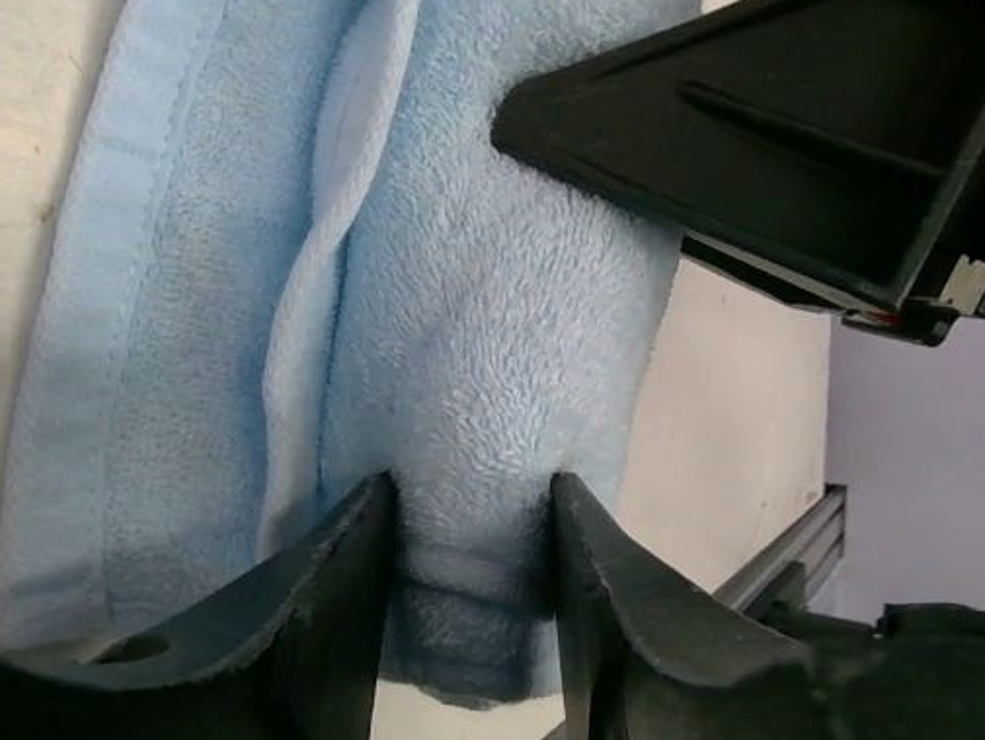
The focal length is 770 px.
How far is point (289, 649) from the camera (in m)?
0.077
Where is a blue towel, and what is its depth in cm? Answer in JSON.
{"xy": [311, 293], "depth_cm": 14.5}
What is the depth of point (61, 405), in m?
0.130
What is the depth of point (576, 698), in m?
0.108
